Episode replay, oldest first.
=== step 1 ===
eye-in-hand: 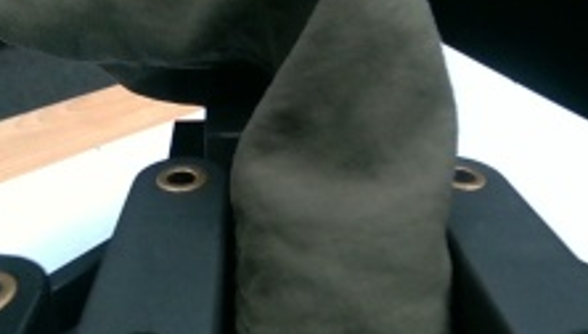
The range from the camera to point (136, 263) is 6 centimeters.
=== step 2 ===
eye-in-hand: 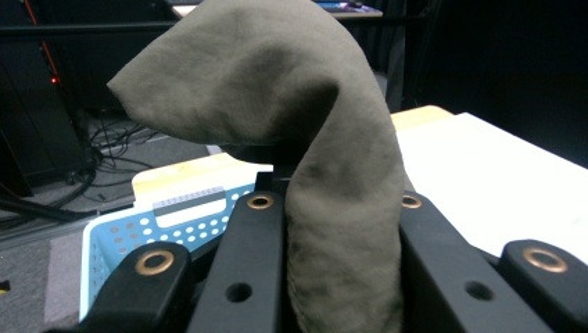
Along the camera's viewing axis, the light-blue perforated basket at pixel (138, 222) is 32 centimeters out.
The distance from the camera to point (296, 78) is 7 centimeters.
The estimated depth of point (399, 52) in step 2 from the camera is 168 centimeters.
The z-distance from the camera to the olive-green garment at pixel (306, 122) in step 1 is 7 centimeters.
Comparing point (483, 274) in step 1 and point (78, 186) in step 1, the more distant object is point (78, 186) in step 1.
